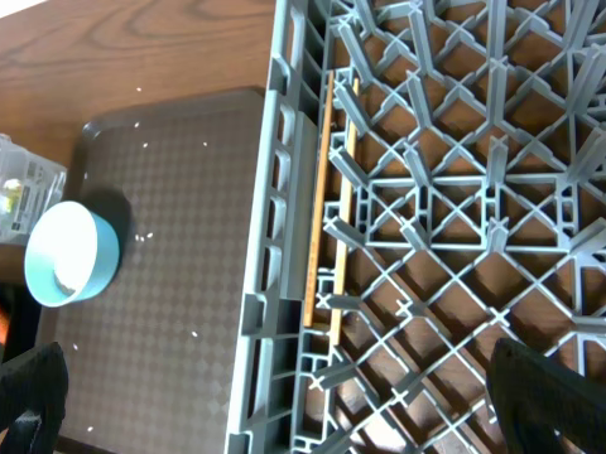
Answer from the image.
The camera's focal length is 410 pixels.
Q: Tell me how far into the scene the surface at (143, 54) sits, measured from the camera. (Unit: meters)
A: 0.537 meters
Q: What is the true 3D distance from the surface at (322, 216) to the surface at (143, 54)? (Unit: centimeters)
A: 36.2 centimeters
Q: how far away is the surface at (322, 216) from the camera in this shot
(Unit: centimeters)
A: 37.1 centimeters
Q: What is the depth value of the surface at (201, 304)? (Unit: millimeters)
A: 417 millimeters
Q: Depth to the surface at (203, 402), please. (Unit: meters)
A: 0.394 meters
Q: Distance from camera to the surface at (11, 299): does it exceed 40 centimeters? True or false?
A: true
